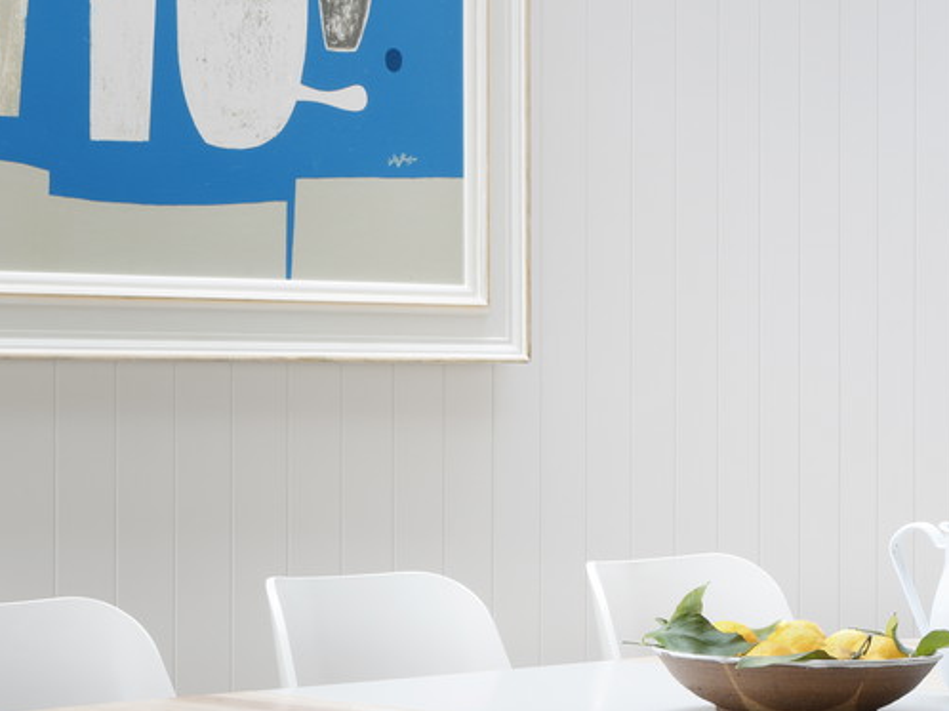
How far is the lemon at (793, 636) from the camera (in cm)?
263.5
